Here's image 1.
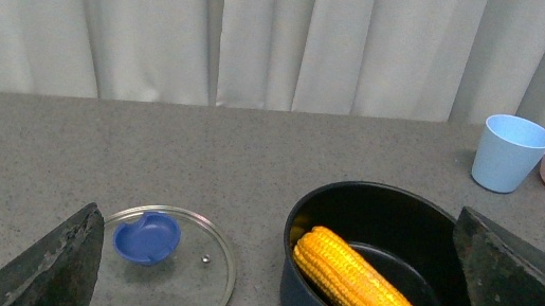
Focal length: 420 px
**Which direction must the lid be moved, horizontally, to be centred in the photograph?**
right

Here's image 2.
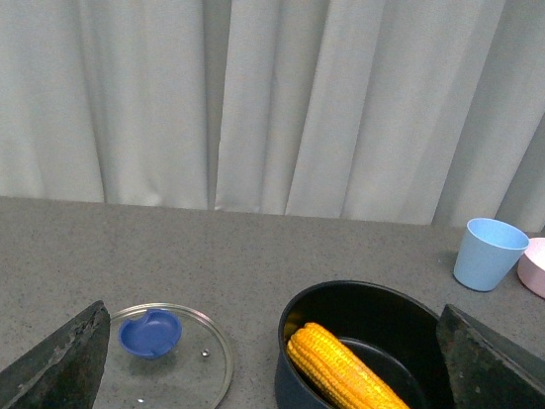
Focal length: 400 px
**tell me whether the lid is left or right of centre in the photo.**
left

